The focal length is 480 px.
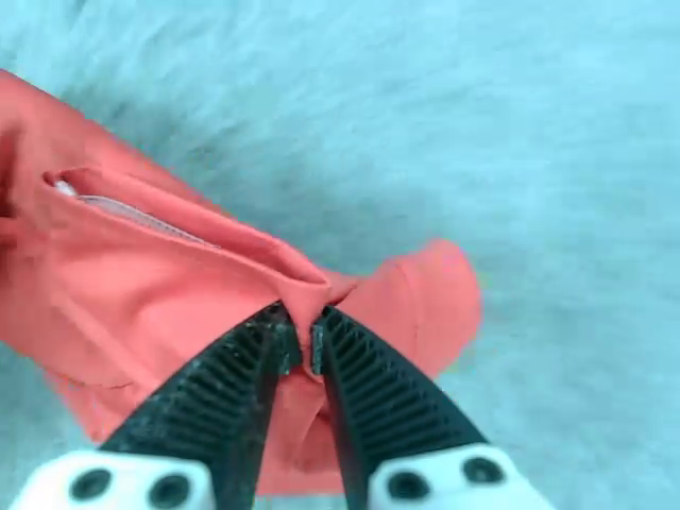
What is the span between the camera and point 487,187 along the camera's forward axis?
0.246 meters

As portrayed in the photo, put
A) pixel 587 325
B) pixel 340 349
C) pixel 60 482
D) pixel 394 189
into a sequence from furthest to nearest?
pixel 587 325 > pixel 394 189 > pixel 340 349 > pixel 60 482

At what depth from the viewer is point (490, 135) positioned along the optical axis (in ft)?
0.790

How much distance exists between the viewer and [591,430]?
288 millimetres

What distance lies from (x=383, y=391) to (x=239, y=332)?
0.121 feet

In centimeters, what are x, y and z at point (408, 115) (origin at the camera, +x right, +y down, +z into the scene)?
(3.6, -6.4, 23.4)

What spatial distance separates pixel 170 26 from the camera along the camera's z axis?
0.212 metres

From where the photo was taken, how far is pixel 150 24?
21.1cm

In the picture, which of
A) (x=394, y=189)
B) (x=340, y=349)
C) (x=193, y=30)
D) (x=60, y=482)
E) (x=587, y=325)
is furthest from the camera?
(x=587, y=325)

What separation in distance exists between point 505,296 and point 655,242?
87 mm

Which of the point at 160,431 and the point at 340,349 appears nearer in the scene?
the point at 160,431

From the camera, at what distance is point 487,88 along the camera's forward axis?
9.29 inches

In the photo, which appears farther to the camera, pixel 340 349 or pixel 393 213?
pixel 393 213

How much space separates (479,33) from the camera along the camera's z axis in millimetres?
230

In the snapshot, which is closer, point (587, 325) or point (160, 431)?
point (160, 431)

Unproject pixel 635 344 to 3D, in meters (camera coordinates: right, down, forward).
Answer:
(0.173, 0.055, 0.278)

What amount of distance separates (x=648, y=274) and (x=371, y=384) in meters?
0.236

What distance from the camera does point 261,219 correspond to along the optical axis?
23.7 cm

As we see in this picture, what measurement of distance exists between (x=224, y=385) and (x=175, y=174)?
0.504 feet

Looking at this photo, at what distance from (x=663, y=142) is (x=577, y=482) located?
20.4 centimetres

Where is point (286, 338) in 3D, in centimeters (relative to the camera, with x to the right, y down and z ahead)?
(-1.2, 2.3, 12.2)

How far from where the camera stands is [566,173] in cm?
24.9

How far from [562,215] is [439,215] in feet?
0.217
